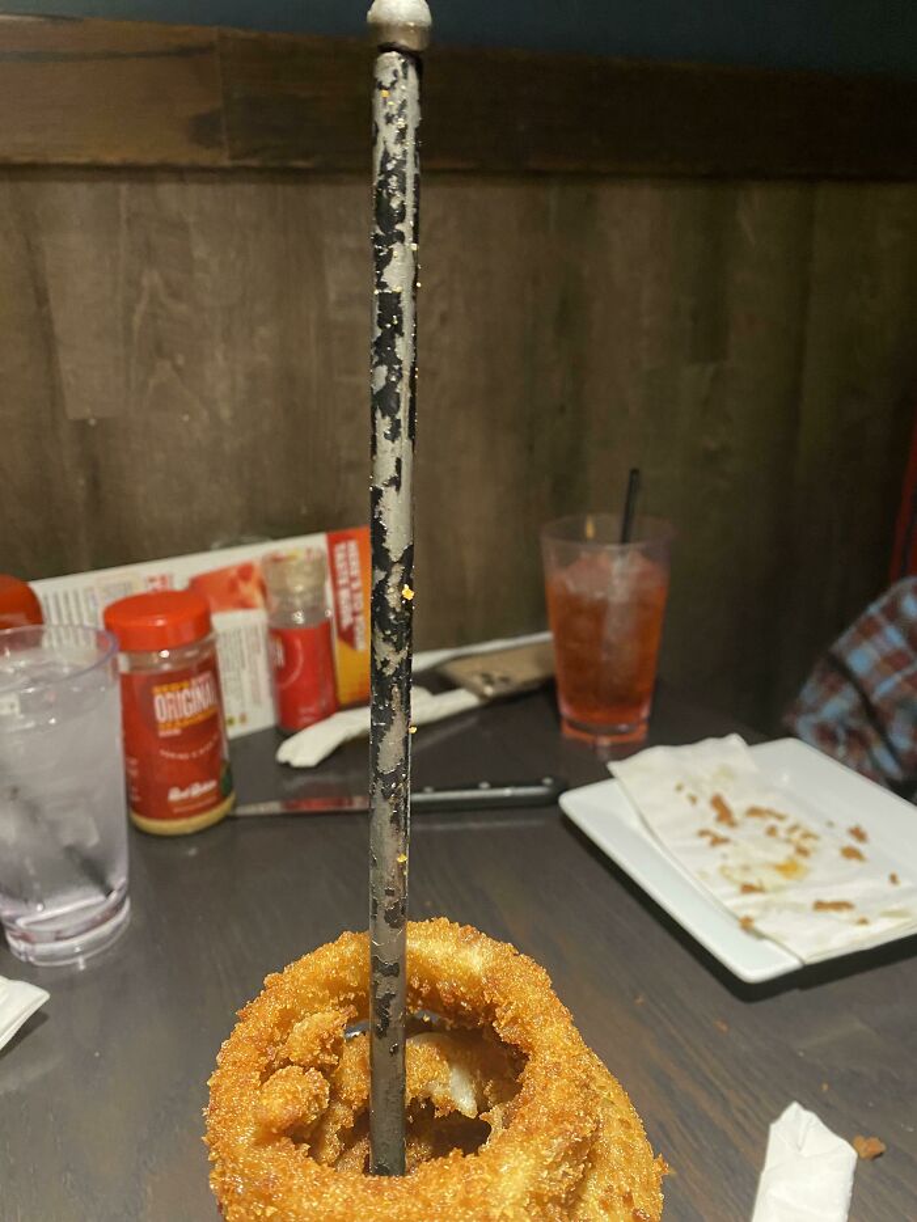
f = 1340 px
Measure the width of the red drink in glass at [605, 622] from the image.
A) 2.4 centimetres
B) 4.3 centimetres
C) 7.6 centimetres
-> C)
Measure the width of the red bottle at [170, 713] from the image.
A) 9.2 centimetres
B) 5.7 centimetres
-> B)
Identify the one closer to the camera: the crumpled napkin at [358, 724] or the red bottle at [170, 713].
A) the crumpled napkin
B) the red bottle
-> B)
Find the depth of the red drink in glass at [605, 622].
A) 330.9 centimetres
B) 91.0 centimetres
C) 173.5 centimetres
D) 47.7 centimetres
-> B)
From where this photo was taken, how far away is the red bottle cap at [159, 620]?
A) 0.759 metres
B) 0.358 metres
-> A)
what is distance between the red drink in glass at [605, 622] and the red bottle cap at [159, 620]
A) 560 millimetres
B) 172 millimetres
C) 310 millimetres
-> C)
